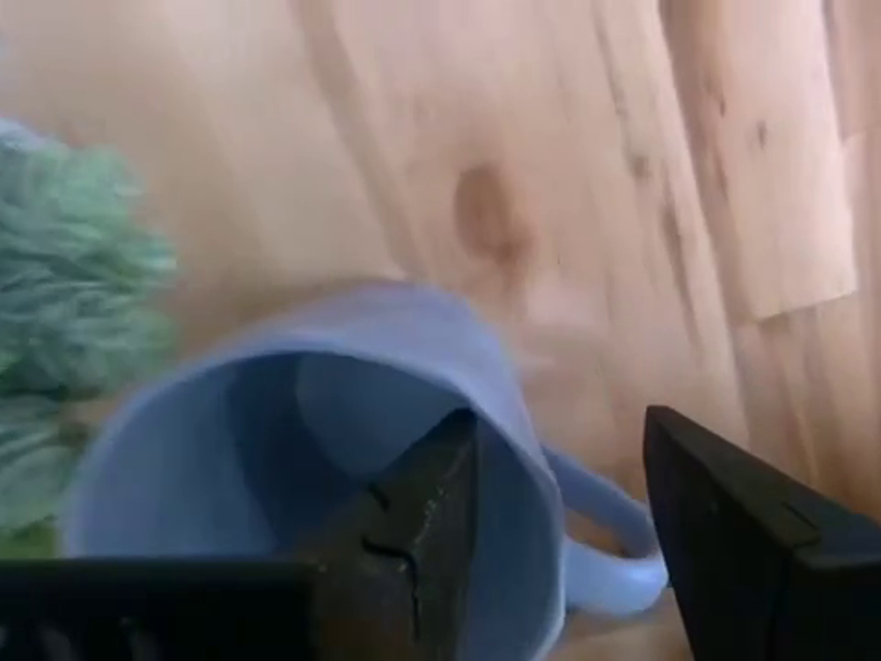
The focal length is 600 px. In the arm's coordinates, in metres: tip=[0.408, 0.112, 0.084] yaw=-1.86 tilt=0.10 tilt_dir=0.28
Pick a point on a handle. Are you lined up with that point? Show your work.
Handle: at (615, 584)
Where the gripper would land: (557, 314)
Error right in the picture ≈ 0.010 m
Error up in the picture ≈ -0.035 m
Picture right, in the arm's axes = (cos(yaw), sin(yaw)) = (cos(-1.86), sin(-1.86)) = (-0.285, -0.958)
Picture up, in the arm's axes = (-sin(yaw), cos(yaw)) = (0.958, -0.285)
Move = error right × picture right + error up × picture up = 0.010 × (-0.285, -0.958) + (-0.035) × (0.958, -0.285) = (-0.036, 0.000) m
Target = tip + move = (0.408, 0.112) + (-0.036, 0.000) = (0.372, 0.112) m
Length of the move = √((-0.036)² + 0.000²) = 0.036 m
Lined up (within 0.02 m)? 0.036 ≥ 0.02, so no
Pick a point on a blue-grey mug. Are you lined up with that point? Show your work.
Blue-grey mug: at (235, 450)
Where the gripper would land: (557, 314)
Error right in the picture ≈ -0.082 m
Error up in the picture ≈ -0.023 m
Picture right, in the arm's axes = (cos(yaw), sin(yaw)) = (cos(-1.86), sin(-1.86)) = (-0.285, -0.958)
Picture up, in the arm's axes = (-sin(yaw), cos(yaw)) = (0.958, -0.285)
Move = error right × picture right + error up × picture up = -0.082 × (-0.285, -0.958) + (-0.023) × (0.958, -0.285) = (0.001, 0.085) m
Target = tip + move = (0.408, 0.112) + (0.001, 0.085) = (0.409, 0.197) m
Length of the move = √(0.001² + 0.085²) = 0.085 m
Lined up (within 0.02 m)? 0.085 ≥ 0.02, so no
